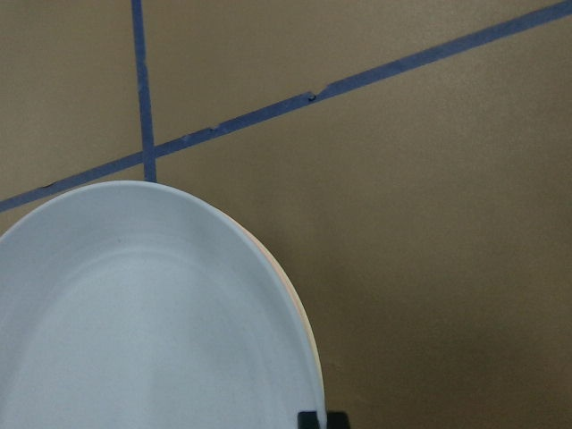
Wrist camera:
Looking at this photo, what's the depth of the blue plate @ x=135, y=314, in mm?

Roughly 220 mm.

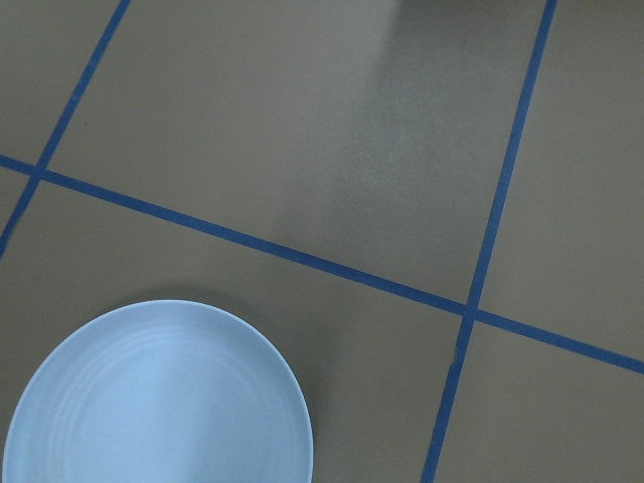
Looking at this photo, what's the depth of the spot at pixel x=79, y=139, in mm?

Roughly 426 mm.

